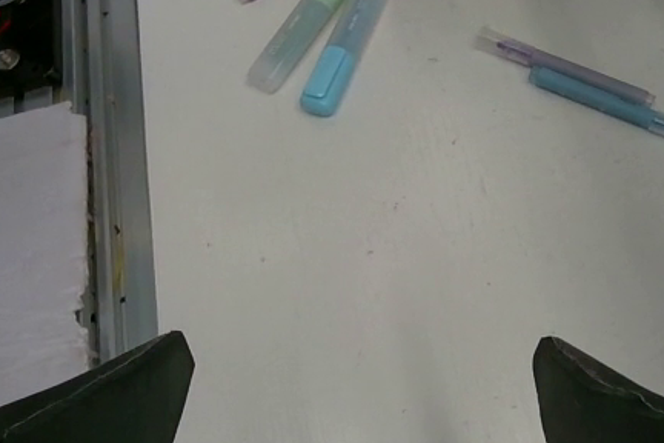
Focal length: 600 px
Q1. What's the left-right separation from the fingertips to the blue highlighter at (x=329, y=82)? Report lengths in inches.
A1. left 1.3 in

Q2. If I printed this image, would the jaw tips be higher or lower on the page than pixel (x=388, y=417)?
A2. higher

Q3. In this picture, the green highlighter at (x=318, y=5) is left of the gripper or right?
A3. left

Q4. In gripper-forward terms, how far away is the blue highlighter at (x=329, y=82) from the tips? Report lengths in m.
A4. 0.265 m

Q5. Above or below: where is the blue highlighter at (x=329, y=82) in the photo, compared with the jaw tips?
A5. above

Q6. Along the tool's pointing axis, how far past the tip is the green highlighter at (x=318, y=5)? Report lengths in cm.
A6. 32.8 cm

